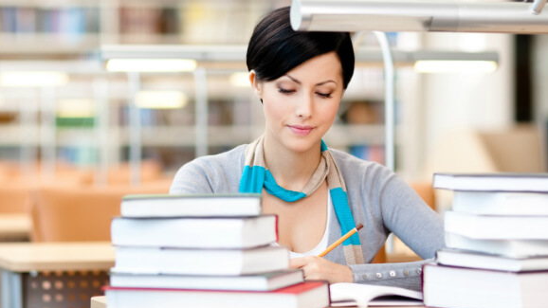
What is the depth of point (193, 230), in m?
1.954
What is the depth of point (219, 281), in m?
1.939
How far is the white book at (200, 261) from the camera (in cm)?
195.2
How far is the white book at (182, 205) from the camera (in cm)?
194.7
